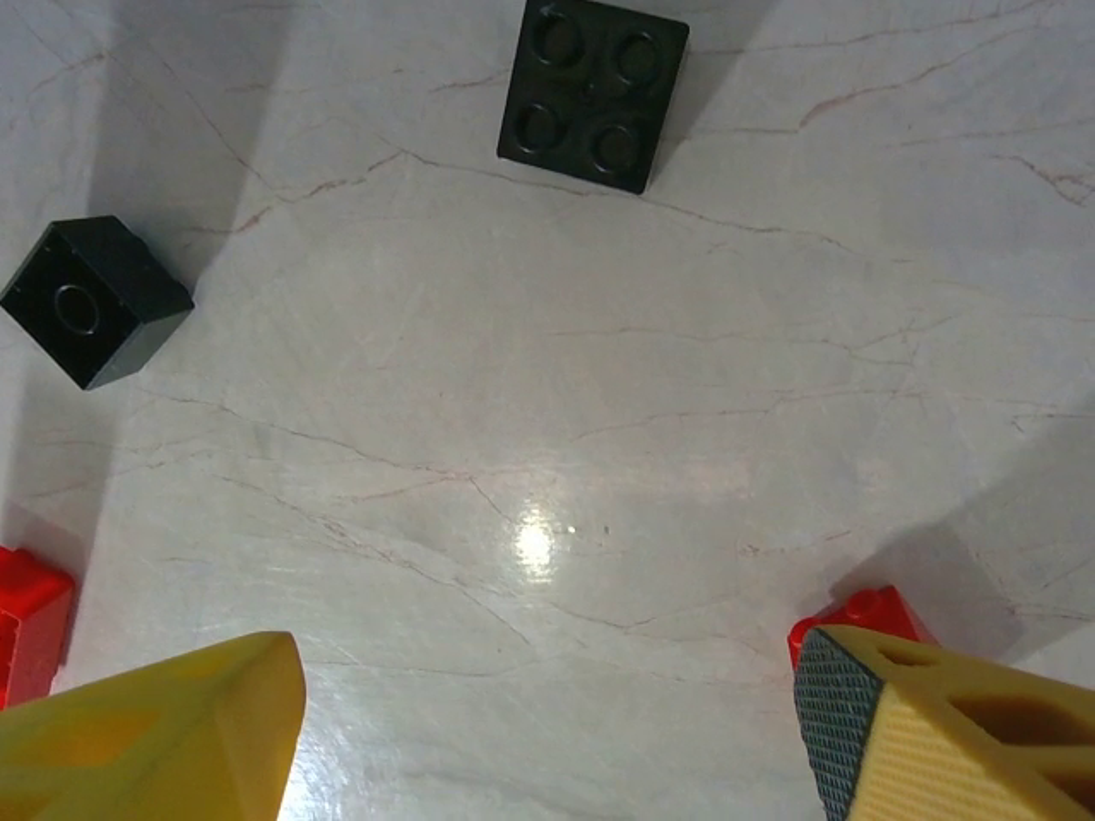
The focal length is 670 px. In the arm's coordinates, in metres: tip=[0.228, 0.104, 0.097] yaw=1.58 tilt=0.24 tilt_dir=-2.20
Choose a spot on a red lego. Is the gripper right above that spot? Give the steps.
Red lego: at (880, 608)
Where the gripper would land: (613, 442)
Error right in the image ~ 0.068 m
Error up in the image ~ -0.038 m
Image right, in the arm's axes = (cos(yaw), sin(yaw)) = (cos(1.58), sin(1.58)) = (-0.009, 1.000)
Image up, in the arm's axes = (-sin(yaw), cos(yaw)) = (-1.000, -0.009)
Move = error right * image right + error up * image up = 0.068 * (-0.009, 1.000) + (-0.038) * (-1.000, -0.009) = (0.037, 0.068) m
Goal = tip + move = (0.228, 0.104) + (0.037, 0.068) = (0.265, 0.172) m
Distance to move = sqrt(0.037**2 + 0.068**2) = 0.077 m
Lined up (within 0.02 m)? 0.077 >= 0.02, so no
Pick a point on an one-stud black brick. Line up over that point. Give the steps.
One-stud black brick: at (93, 298)
Where the gripper would land: (613, 442)
Error right in the image ~ -0.129 m
Error up in the image ~ 0.039 m
Image right, in the arm's axes = (cos(yaw), sin(yaw)) = (cos(1.58), sin(1.58)) = (-0.009, 1.000)
Image up, in the arm's axes = (-sin(yaw), cos(yaw)) = (-1.000, -0.009)
Move = error right * image right + error up * image up = -0.129 * (-0.009, 1.000) + 0.039 * (-1.000, -0.009) = (-0.038, -0.129) m
Goal = tip + move = (0.228, 0.104) + (-0.038, -0.129) = (0.190, -0.025) m
Distance to move = sqrt((-0.038)**2 + (-0.129)**2) = 0.134 m
Lined up before the move (within 0.02 m)? 0.134 >= 0.02, so no
